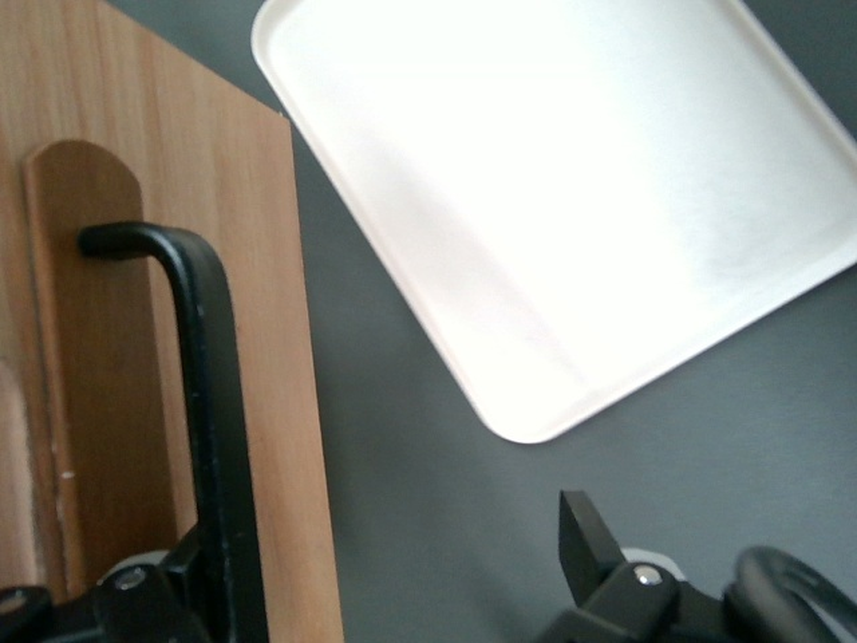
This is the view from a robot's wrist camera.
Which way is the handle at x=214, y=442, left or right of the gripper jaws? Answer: left
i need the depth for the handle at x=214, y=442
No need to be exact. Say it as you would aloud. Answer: four inches
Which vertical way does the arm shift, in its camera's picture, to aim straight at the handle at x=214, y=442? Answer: up
